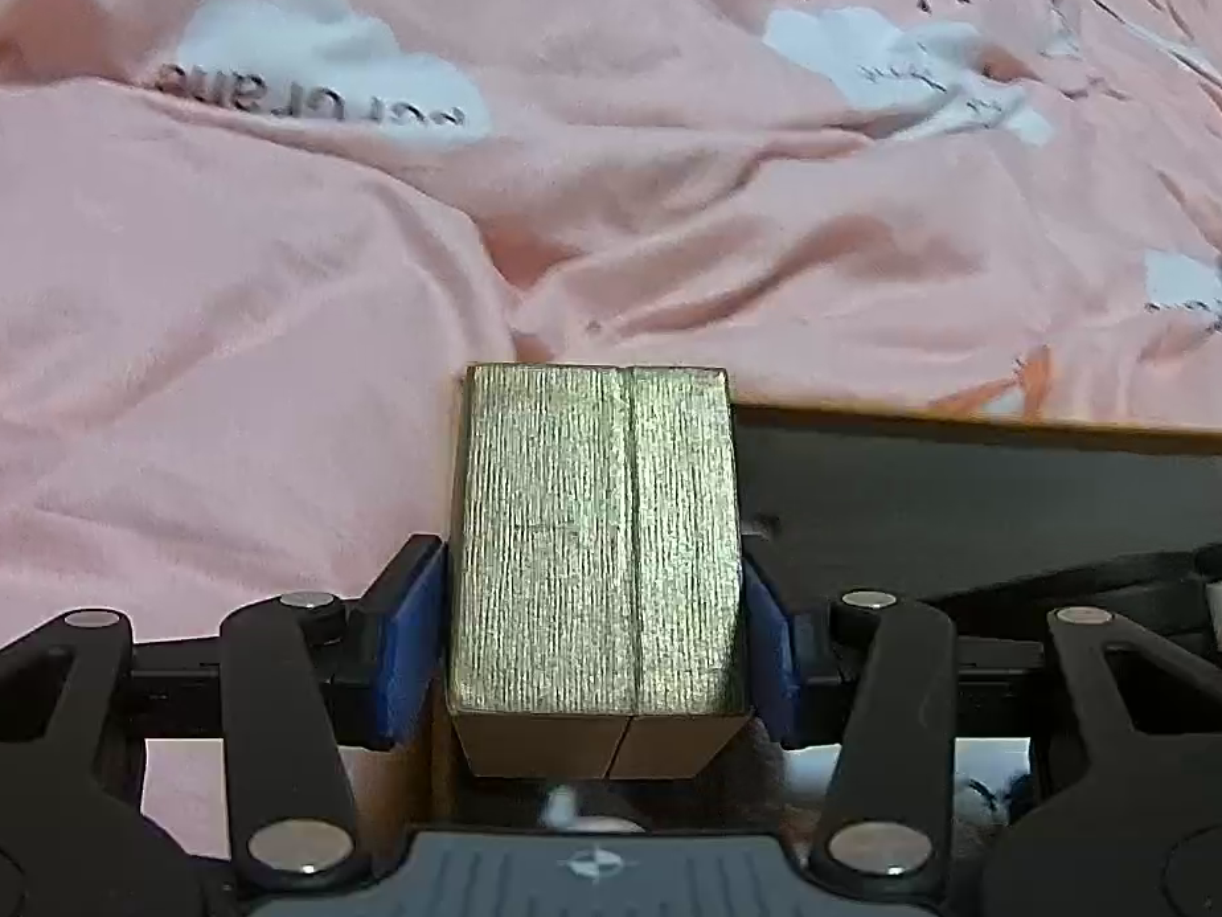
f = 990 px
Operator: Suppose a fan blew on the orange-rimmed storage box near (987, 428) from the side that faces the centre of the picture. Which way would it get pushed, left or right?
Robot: right
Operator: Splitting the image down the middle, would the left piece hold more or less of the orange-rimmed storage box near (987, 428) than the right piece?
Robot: less
